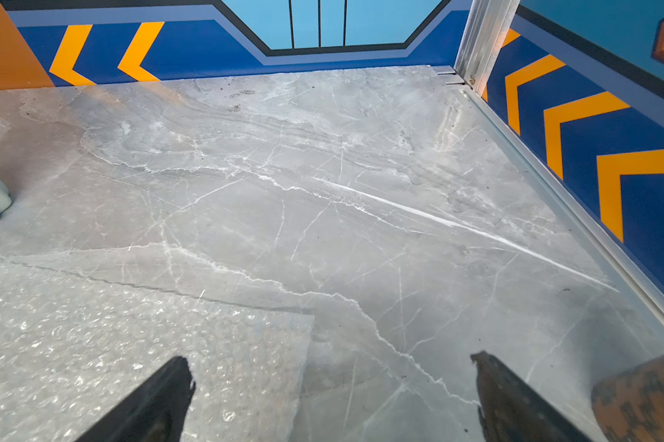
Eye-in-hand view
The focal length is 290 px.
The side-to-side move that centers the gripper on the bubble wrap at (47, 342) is 16.6 centimetres to the left.
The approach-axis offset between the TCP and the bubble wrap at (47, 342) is 5.3 centimetres.
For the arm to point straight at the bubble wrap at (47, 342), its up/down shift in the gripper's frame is 5.2 centimetres down.
